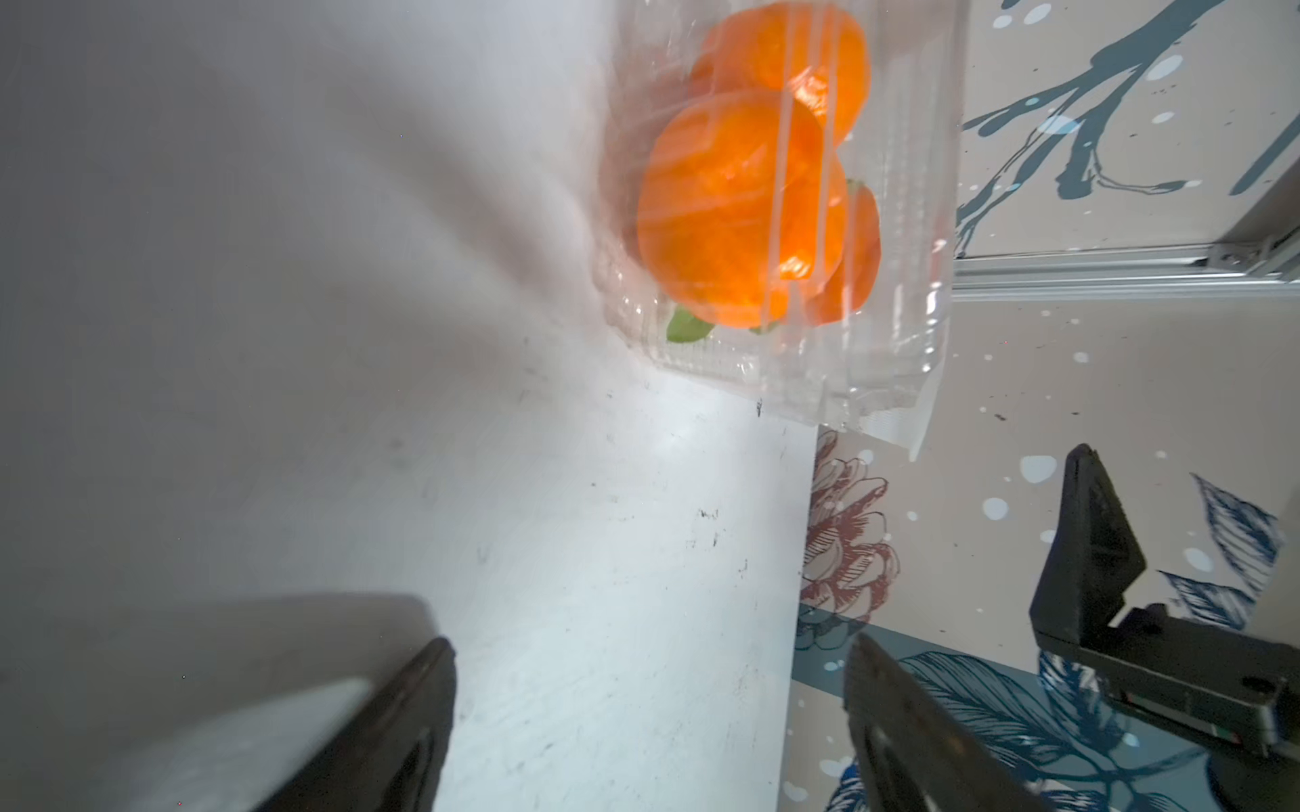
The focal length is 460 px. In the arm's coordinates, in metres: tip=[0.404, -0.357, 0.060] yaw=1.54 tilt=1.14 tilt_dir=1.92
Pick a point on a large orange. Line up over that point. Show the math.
Large orange: at (706, 235)
Spot straight below the gripper: (498, 604)
Error right in the picture: about 0.044 m
Error up in the picture: about 0.087 m
Picture right, in the arm's axes = (cos(yaw), sin(yaw)) = (cos(1.54), sin(1.54)) = (0.031, 1.000)
Picture up, in the arm's axes = (-sin(yaw), cos(yaw)) = (-1.000, 0.031)
Move = error right * picture right + error up * picture up = 0.044 * (0.031, 1.000) + 0.087 * (-1.000, 0.031) = (-0.086, 0.047) m
Target = tip + move = (0.404, -0.357) + (-0.086, 0.047) = (0.318, -0.310) m
Distance to move = sqrt((-0.086)^2 + 0.047^2) = 0.098 m
Lined up to begin with (within 0.02 m)? 0.098 >= 0.02, so no
